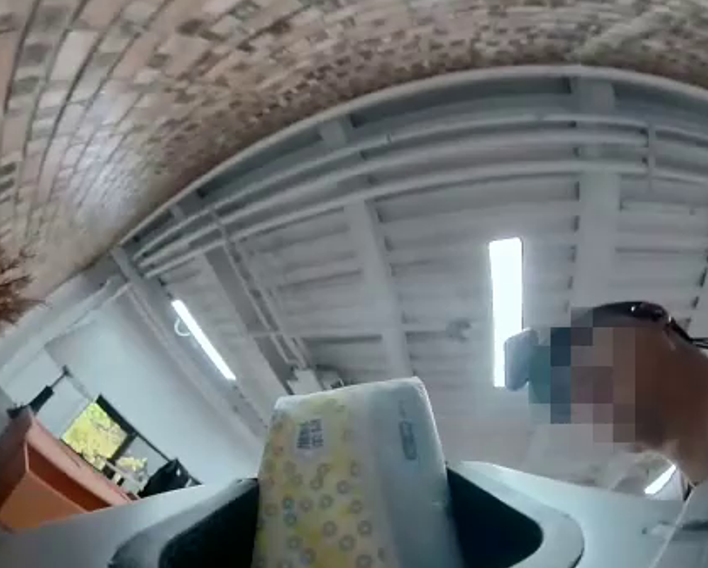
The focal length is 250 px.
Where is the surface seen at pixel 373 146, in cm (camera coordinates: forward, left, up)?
(119.5, -9.6, 65.9)

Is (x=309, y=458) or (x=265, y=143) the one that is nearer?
(x=309, y=458)

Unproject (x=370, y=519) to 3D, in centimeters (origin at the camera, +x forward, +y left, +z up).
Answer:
(6.2, -0.7, -7.7)

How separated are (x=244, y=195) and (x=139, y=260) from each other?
4.897 ft

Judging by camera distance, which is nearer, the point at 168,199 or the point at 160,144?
the point at 160,144

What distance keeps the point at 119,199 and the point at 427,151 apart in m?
1.419

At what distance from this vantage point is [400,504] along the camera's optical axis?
6.6 centimetres

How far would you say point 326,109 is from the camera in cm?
107.3

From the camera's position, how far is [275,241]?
6.332ft

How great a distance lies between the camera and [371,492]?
6.9 centimetres

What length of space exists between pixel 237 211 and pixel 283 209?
0.945 feet

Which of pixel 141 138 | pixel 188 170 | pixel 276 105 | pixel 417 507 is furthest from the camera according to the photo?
pixel 188 170

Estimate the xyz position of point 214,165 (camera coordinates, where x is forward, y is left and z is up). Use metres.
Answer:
(1.292, 0.756, 0.688)

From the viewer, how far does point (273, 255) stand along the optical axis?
2.001 m

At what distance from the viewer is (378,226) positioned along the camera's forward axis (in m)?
1.665

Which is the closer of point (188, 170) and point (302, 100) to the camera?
point (302, 100)

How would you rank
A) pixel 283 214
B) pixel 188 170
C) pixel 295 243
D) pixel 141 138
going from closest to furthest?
pixel 141 138 < pixel 188 170 < pixel 283 214 < pixel 295 243

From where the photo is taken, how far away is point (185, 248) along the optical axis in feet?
6.116

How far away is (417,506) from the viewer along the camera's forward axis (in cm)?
6.6

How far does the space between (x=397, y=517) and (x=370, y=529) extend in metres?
0.010

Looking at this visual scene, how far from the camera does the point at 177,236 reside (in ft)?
5.959

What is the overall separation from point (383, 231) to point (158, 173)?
1276 mm
